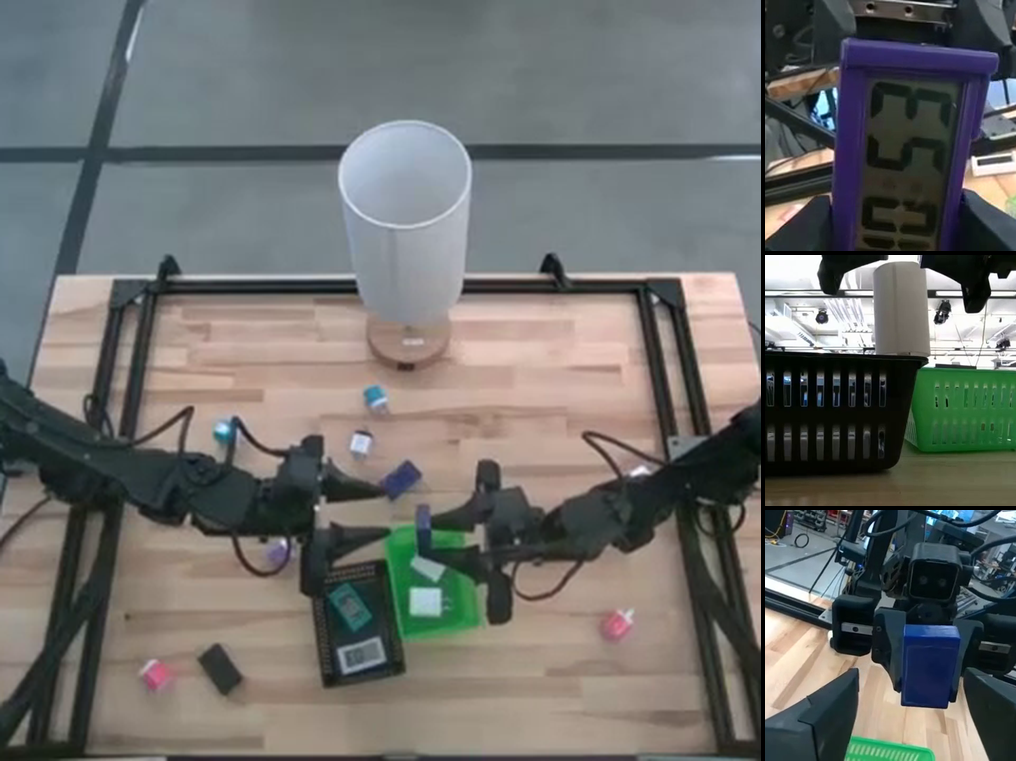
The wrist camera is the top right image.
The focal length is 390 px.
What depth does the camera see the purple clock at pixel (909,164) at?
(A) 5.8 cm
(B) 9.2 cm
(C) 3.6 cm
(B)
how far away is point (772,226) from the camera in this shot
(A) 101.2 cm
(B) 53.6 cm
(B)
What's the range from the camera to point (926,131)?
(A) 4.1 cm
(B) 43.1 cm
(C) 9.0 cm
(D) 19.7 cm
(C)
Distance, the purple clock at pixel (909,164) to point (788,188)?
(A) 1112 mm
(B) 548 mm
(B)
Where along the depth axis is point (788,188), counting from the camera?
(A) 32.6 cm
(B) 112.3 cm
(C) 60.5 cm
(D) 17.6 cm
(C)
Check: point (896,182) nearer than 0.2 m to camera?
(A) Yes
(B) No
(A)
